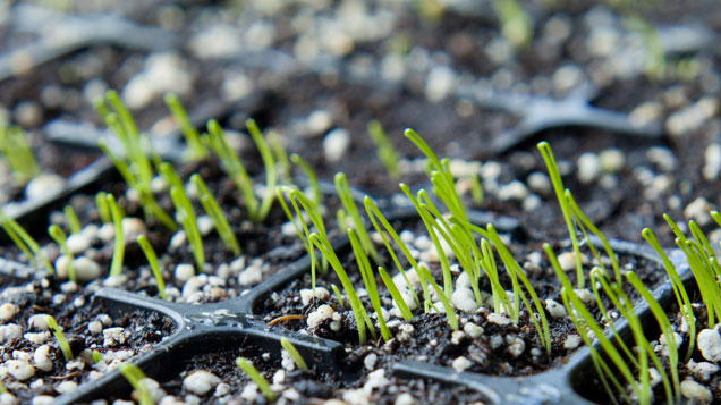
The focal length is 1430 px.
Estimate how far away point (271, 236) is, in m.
0.22
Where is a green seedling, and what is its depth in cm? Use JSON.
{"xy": [133, 154], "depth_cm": 22.0}
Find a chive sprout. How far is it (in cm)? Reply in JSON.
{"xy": [234, 167], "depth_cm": 22.7}
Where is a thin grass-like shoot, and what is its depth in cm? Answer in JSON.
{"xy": [188, 225], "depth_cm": 20.2}
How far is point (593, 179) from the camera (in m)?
0.24
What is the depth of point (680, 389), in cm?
17.7
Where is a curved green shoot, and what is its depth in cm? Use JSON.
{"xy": [562, 205], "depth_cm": 18.4}
